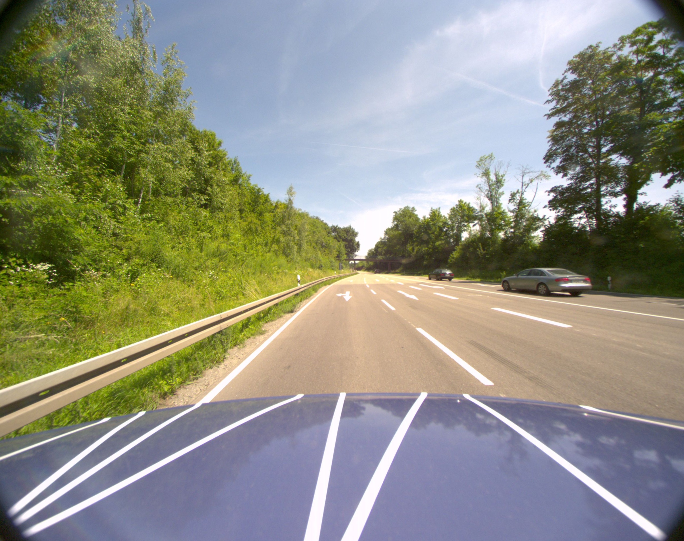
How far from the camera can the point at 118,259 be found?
8.25 m

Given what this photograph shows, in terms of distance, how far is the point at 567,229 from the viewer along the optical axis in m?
23.4

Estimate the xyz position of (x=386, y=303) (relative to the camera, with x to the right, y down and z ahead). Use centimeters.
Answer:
(213, 147, 1177)

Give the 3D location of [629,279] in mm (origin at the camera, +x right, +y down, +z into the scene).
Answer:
(19737, 425, 16582)

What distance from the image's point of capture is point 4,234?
5286 mm

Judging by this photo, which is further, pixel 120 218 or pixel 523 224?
pixel 523 224

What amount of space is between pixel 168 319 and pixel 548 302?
49.9ft

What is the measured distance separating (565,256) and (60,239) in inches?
1268

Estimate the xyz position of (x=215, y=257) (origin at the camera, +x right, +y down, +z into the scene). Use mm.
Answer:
(-7789, -948, 14610)

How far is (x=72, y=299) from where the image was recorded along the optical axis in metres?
5.54

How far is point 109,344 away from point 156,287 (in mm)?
3574

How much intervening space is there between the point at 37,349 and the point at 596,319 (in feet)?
42.7

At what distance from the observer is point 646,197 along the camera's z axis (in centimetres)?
1771

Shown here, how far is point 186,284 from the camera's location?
1046 centimetres

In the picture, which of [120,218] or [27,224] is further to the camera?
[120,218]

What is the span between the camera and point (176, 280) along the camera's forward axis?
9.86 m

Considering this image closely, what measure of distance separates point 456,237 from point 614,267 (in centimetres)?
3112

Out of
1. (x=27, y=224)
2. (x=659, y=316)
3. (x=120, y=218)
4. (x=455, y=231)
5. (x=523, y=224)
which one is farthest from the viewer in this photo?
(x=455, y=231)

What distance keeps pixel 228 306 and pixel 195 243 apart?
5.43m

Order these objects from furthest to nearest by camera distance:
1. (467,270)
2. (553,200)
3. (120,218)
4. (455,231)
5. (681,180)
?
(455,231)
(467,270)
(553,200)
(681,180)
(120,218)

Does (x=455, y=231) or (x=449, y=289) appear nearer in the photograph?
(x=449, y=289)

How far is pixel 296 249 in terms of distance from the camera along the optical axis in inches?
1353

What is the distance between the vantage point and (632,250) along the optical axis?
1741 centimetres
